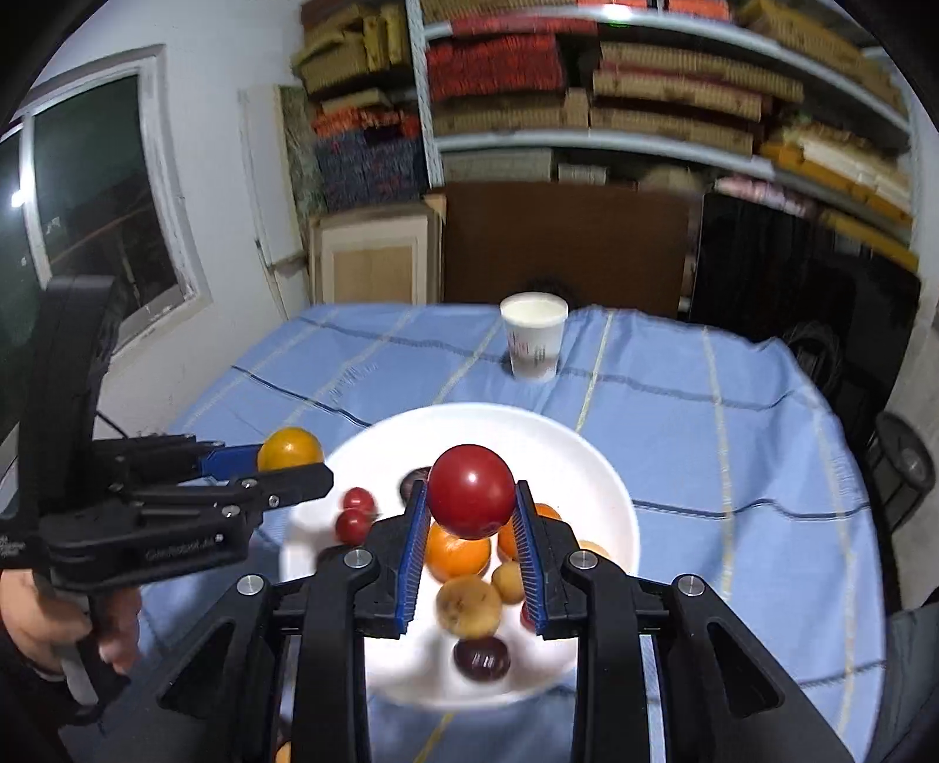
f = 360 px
in camera coordinates (x right, y down, z forward), what is the position of the paper cup? use centimetres.
(6.4, -8.7, 36.7)
